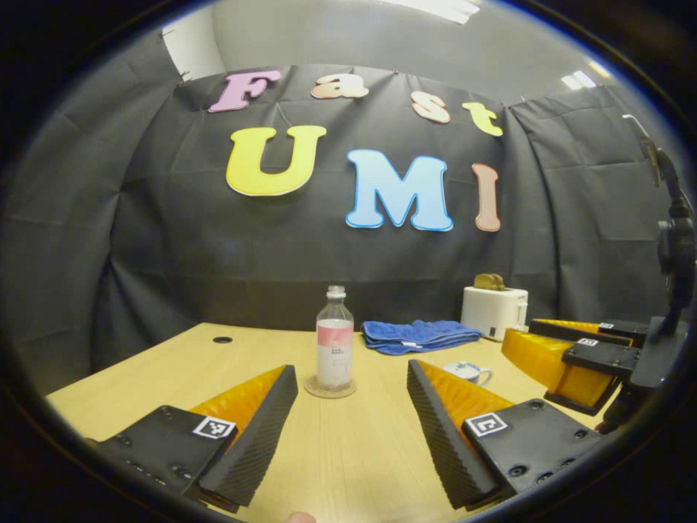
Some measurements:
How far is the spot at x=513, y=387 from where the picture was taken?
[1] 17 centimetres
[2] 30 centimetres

2

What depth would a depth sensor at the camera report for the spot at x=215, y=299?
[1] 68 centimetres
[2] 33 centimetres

1

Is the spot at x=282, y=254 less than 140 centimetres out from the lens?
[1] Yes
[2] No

1

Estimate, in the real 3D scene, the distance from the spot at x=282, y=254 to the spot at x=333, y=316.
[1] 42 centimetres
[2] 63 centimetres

1

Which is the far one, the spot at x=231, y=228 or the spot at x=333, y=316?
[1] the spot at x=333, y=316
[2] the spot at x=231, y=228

2

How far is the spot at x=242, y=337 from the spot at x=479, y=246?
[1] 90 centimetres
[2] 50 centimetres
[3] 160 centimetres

1

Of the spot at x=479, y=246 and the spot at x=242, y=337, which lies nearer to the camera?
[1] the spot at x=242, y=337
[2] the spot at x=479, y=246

1

